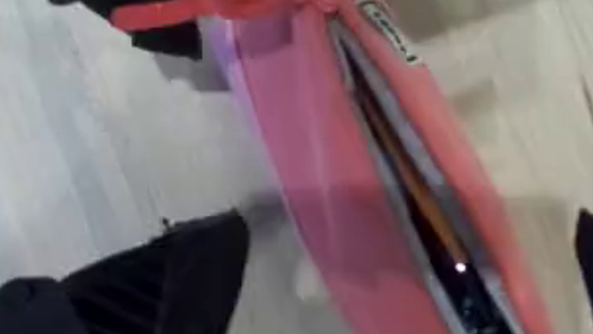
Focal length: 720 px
Let me know the depth of the spot at (279, 289). Roughly is fine.
approx. 354 mm

If I'm looking through this camera, how far away is the spot at (173, 38)? Roughly is fine.
approx. 283 mm

Compute the depth of the spot at (421, 197) in camera coordinates. Roughly is fine.
approx. 260 mm

